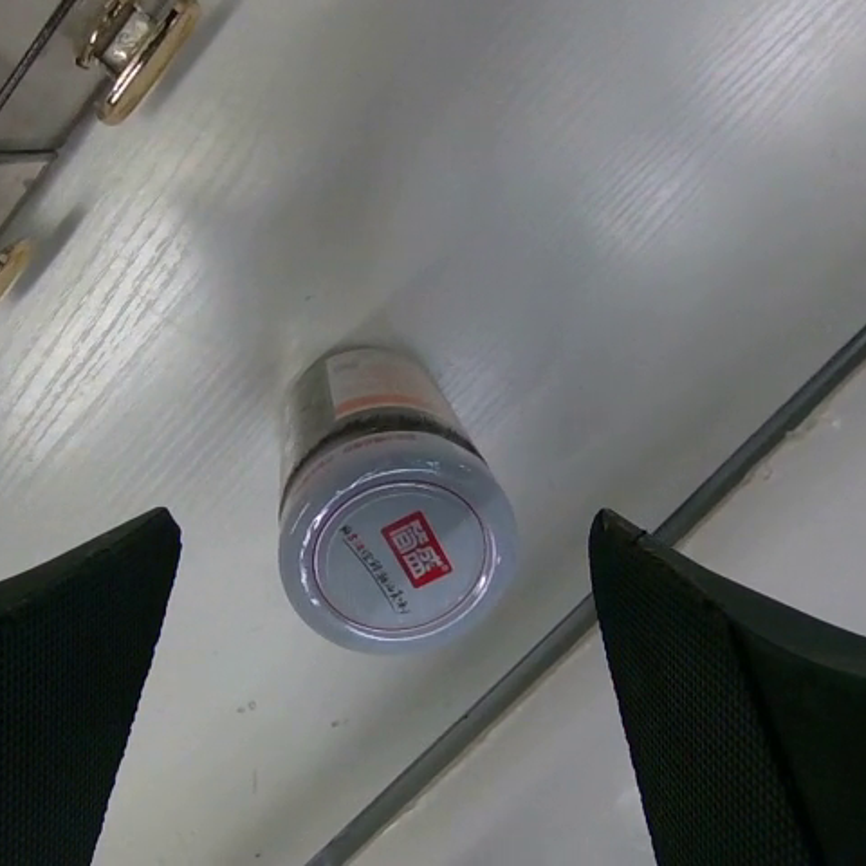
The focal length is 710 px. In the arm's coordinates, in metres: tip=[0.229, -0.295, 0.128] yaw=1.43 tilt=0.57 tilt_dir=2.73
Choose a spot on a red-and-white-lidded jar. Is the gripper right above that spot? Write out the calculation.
Red-and-white-lidded jar: at (394, 556)
Where the gripper would land: (368, 480)
Offset right in the picture ≈ 0.006 m
Offset up in the picture ≈ -0.021 m
Picture right, in the arm's axes = (cos(yaw), sin(yaw)) = (cos(1.43), sin(1.43)) = (0.140, 0.990)
Picture up, in the arm's axes = (-sin(yaw), cos(yaw)) = (-0.990, 0.140)
Move = offset right × picture right + offset up × picture up = 0.006 × (0.140, 0.990) + (-0.021) × (-0.990, 0.140) = (0.022, 0.003) m
Goal = tip + move = (0.229, -0.295) + (0.022, 0.003) = (0.251, -0.292) m
Distance to move = √(0.022² + 0.003²) = 0.022 m
Lined up (within 0.02 m)? 0.022 ≥ 0.02, so no
